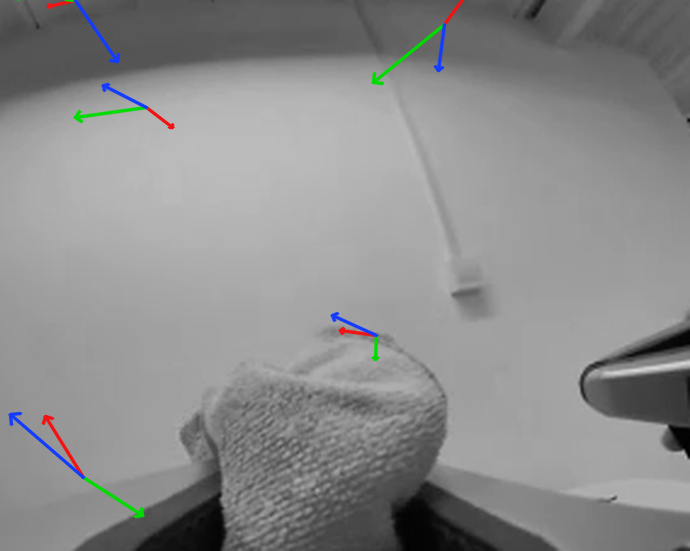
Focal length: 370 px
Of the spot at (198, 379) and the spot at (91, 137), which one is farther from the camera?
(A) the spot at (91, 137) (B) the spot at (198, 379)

A

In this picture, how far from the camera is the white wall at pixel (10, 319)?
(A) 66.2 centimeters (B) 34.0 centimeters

A

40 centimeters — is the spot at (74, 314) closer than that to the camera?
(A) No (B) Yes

A

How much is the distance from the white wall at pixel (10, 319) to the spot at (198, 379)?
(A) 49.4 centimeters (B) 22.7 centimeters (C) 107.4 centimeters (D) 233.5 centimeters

A

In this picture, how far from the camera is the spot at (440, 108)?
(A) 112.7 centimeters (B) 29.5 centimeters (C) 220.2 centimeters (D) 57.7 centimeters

A

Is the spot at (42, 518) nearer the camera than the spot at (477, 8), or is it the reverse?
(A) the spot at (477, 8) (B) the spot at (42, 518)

B

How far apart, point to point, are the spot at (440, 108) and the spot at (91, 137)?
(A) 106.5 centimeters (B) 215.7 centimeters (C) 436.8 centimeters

A

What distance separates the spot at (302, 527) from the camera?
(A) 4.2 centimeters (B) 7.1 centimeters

B

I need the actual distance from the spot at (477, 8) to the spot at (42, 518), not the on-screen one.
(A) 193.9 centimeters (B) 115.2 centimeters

A

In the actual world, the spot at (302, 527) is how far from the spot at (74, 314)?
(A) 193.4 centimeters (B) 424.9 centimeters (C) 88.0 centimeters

C

